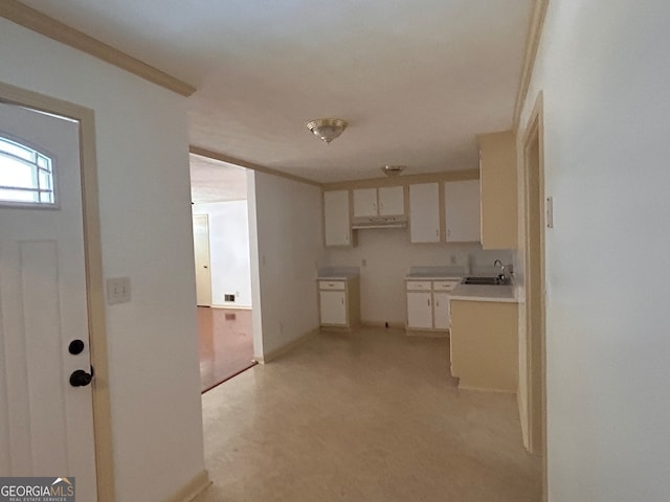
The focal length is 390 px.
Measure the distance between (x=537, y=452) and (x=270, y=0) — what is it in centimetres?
291

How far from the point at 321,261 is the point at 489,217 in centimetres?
330

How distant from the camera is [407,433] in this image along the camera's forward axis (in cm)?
283

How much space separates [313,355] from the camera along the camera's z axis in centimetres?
483

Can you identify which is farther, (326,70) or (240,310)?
(240,310)

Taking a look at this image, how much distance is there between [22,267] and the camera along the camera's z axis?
1.47 m

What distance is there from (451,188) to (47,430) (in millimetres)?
5090

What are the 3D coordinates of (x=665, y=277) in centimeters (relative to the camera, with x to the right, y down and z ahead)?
(51, 4, 60)

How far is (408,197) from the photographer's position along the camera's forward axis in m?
5.72

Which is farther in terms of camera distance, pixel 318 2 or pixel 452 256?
pixel 452 256

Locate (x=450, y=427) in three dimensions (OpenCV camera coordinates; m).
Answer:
(0.87, 1.33, 2.91)

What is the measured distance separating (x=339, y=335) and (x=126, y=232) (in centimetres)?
423

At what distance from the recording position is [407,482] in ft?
7.43

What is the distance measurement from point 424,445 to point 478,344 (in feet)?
4.14

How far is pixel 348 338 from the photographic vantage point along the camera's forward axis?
18.2ft

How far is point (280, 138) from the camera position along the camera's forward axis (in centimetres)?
332

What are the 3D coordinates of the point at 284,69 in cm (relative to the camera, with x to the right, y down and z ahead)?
(-27, -95, 202)

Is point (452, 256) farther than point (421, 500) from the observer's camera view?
Yes

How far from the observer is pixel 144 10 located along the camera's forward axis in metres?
1.47

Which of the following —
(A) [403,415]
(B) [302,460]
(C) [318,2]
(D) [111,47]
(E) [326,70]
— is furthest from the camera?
(A) [403,415]

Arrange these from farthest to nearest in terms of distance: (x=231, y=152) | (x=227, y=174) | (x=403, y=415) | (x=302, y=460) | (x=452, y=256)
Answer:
(x=452, y=256)
(x=227, y=174)
(x=231, y=152)
(x=403, y=415)
(x=302, y=460)

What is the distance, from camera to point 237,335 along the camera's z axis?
19.5 feet

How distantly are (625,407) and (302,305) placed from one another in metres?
4.87
